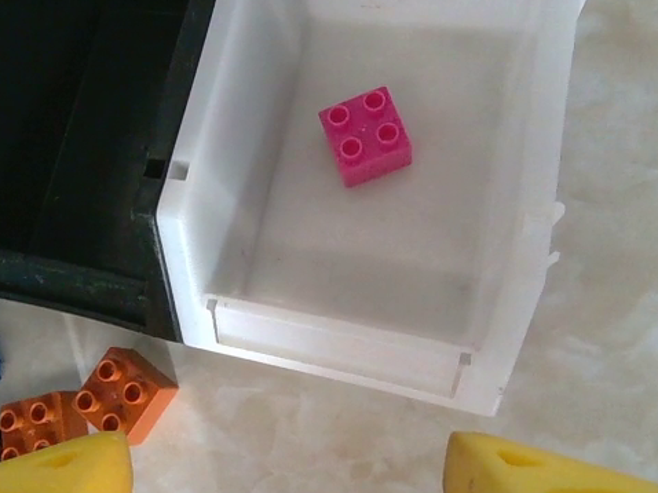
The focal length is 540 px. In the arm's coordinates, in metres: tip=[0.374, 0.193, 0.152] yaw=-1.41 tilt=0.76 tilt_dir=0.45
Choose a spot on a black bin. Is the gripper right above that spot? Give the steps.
Black bin: at (51, 99)
Where the gripper would land: (373, 426)
Error right in the image ≈ -0.153 m
Error up in the image ≈ 0.161 m
Image right, in the arm's axes = (cos(yaw), sin(yaw)) = (cos(-1.41), sin(-1.41)) = (0.160, -0.987)
Image up, in the arm's axes = (-sin(yaw), cos(yaw)) = (0.987, 0.160)
Move = error right · image right + error up · image up = -0.153 · (0.160, -0.987) + 0.161 · (0.987, 0.160) = (0.134, 0.177) m
New position = tip + move = (0.374, 0.193) + (0.134, 0.177) = (0.508, 0.370) m
Length of the move = √(0.134² + 0.177²) = 0.222 m
Lined up (within 0.02 m)? 0.222 ≥ 0.02, so no
